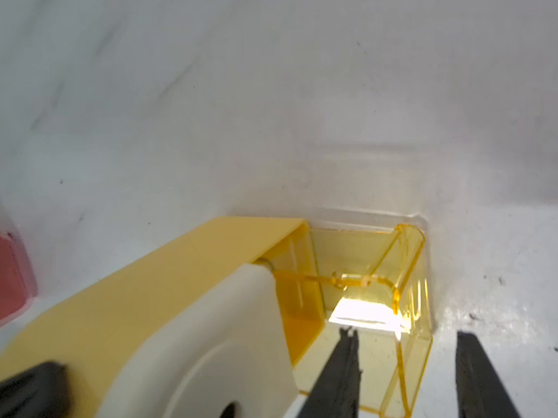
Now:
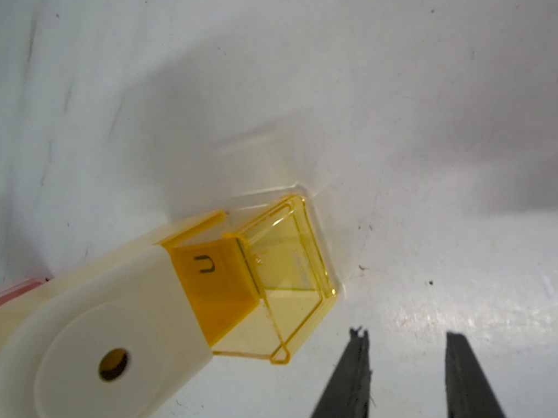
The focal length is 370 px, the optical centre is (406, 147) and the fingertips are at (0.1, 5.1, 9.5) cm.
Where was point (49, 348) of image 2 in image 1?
[168, 407]
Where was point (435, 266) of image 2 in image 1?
out of view
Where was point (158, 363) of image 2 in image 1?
[261, 416]
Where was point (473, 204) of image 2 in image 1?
out of view
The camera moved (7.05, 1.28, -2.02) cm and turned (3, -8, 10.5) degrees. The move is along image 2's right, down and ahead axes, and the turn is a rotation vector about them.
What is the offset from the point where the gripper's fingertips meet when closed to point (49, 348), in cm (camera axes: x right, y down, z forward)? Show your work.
Match in image 1: (168, 407)
Lens distortion: small
Without the rotation = (168, 407) rotated by (-3, 8, -10.5) degrees = (277, 452)
Disparity in x = 277 − 49 = 228 px
Pixels from centre = 277 − 406 = -129 px
Depth = (focal length × move right − pixels from centre × move ahead) ÷ disparity = (370 × 7.05 − (-129) × (-2.02)) ÷ 228 = (2608.5 − 260.58) ÷ 228 = 2347.92 ÷ 228 = 10.3 cm
Right of the camera ≈ -10.0 cm
Down from the camera ≈ 5.2 cm
Offset = (right, down, depth) − fingertips = (-10.0, 5.2, 10.3) − (0.1, 5.1, 9.5) = (-10.1, 0.1, 0.8) cm
If I closed now, would that point be between the fingertips? no
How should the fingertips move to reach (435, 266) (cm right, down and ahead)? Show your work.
Match in image 1: out of view, so can't triangulate
Estimated depth ≈ 13.1 cm
Right of the camera ≈ 1.0 cm
Down from the camera ≈ 3.9 cm
Offset = (right, down, depth) − fingertips = (1.0, 3.9, 13.1) − (0.1, 5.1, 9.5) = (0.9, -1.2, 3.6) cm
If I closed now, would that point be between the fingertips? no
